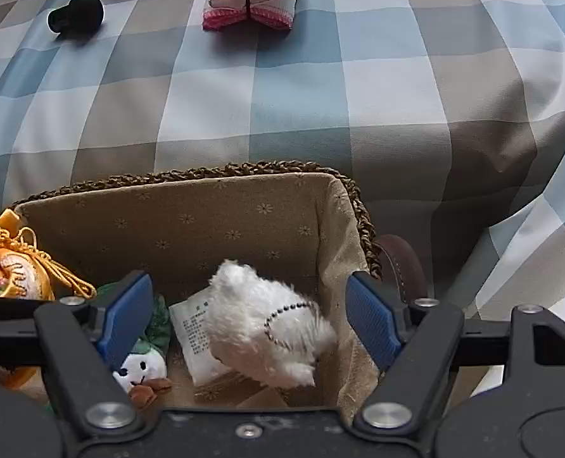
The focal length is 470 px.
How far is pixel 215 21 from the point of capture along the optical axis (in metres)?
0.33

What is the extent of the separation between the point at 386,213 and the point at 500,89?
11.5 cm

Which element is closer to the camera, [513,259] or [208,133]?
[513,259]

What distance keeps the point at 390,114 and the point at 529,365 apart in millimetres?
233

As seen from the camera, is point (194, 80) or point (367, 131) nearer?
point (367, 131)

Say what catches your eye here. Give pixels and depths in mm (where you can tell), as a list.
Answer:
- basket (208, 174): 277 mm
- little toy (141, 365)
- black sponge brush (76, 16): 363 mm
- white packet (195, 337)
- white fluffy plush (265, 337)

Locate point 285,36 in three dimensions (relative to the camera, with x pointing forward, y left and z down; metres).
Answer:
(0.338, -0.004, -0.145)

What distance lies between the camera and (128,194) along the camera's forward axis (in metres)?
0.28

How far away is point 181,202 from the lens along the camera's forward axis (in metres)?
0.28

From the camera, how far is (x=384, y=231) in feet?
1.03

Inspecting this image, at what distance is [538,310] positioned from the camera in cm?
9.8

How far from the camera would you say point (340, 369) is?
0.25 m

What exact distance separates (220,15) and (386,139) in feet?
0.52

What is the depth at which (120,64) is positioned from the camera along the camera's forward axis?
1.140ft

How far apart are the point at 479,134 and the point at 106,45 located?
12.01 inches

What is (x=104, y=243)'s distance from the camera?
1.023ft

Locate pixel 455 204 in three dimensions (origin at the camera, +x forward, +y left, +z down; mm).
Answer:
(302, -115, -14)

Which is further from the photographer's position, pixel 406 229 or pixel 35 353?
pixel 406 229
